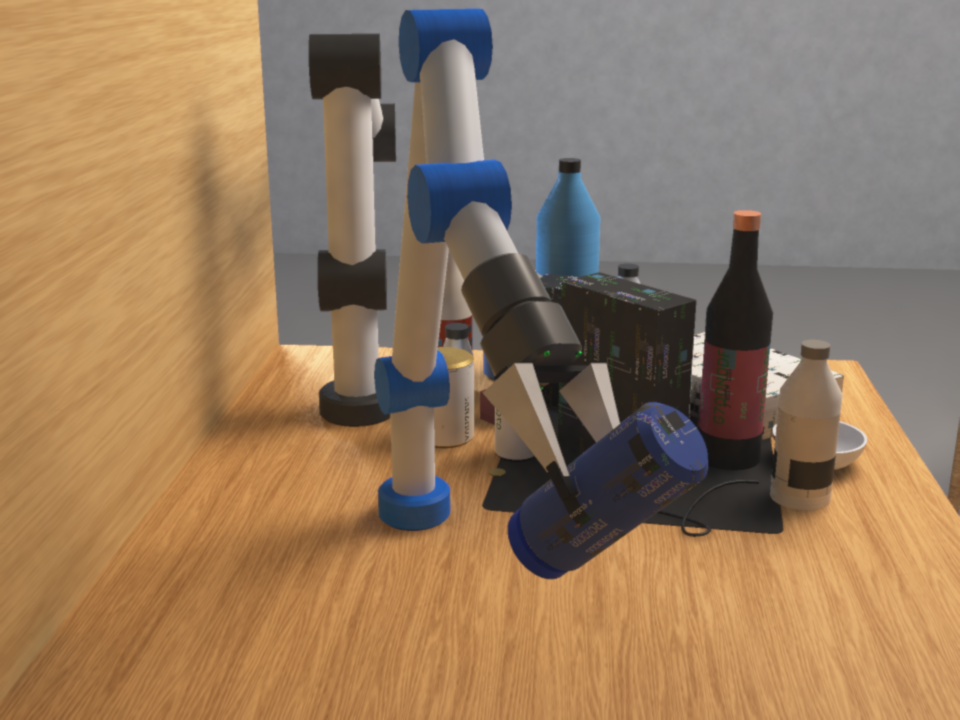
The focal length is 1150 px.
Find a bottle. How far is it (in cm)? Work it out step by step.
Location: (736, 355)
Edges: (728, 469), (746, 210)
Size in pixels = √((746 − 728)² + (469 − 210)²) = 260 px
Physical size ≈ 30.7 cm
Depth = focal length × physical size / size in pixels = 1150 × 30.7 / 260 = 135.8 cm
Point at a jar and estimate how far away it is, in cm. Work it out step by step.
Location: (609, 491)
Edges: (518, 558), (694, 426)
Size in pixels = √((694 − 518)² + (558 − 426)²) = 220 px
Physical size ≈ 15.6 cm
Depth = focal length × physical size / size in pixels = 1150 × 15.6 / 220 = 81.5 cm
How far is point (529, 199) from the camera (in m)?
4.911
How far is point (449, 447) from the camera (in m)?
1.427
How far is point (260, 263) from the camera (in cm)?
169.4
